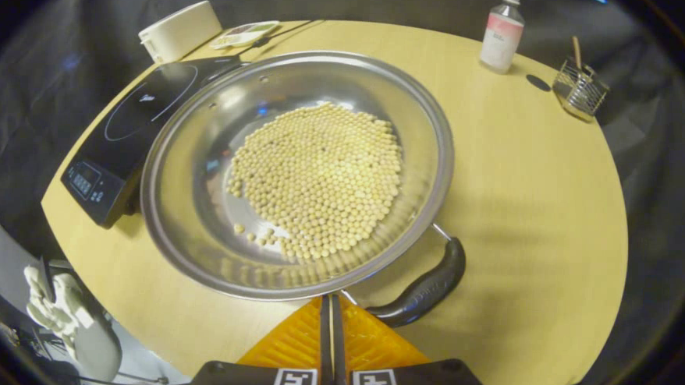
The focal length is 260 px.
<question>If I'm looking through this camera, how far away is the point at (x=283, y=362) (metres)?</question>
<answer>0.08 metres</answer>
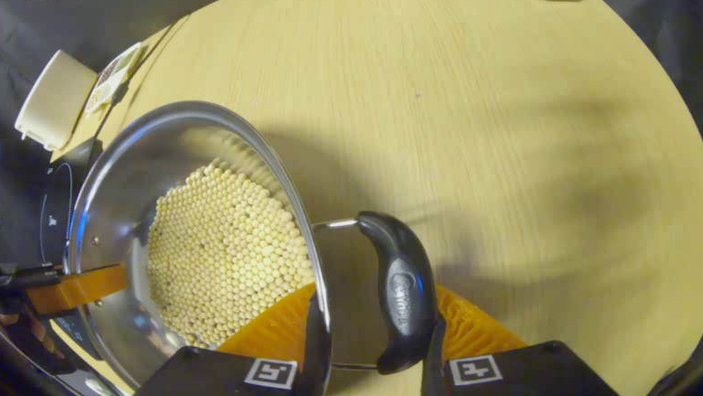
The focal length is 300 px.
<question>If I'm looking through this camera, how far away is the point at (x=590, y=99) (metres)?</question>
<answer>0.16 metres</answer>
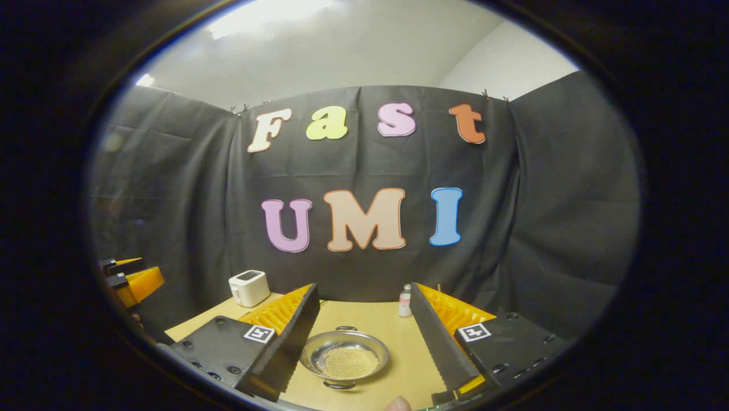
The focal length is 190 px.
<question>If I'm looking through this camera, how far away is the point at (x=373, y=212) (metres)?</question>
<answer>0.85 metres</answer>
